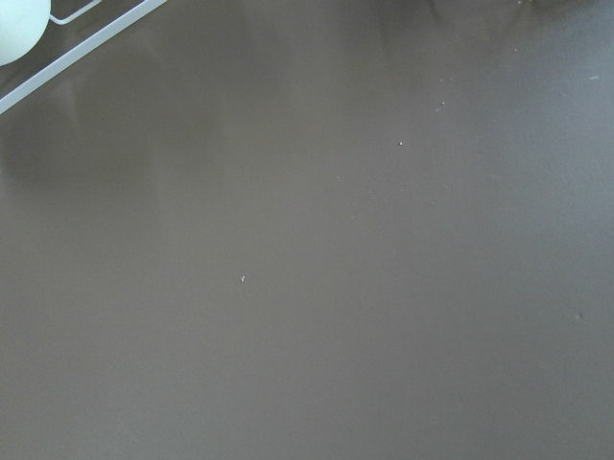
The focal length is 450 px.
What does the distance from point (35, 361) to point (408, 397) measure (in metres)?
0.30

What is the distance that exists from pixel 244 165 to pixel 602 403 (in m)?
0.35

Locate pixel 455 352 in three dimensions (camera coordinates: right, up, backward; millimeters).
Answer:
(119, -97, -361)

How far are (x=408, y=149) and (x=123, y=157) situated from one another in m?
0.23

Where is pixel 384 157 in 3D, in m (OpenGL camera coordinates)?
(0.062, 0.061, -0.361)

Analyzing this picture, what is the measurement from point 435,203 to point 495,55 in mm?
132

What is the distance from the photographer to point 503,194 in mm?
363

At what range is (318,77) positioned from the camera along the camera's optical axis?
0.36 m

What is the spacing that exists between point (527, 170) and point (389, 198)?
0.380 feet

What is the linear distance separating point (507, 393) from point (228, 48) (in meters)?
0.36

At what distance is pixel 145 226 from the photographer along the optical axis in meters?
0.36

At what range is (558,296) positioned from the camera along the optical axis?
363 mm

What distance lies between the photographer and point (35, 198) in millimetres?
354

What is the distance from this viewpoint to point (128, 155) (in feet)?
1.17

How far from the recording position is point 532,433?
1.186ft

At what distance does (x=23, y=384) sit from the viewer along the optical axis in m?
0.35

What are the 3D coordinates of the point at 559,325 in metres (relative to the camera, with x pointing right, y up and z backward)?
(0.206, -0.076, -0.363)

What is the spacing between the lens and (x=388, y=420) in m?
0.36
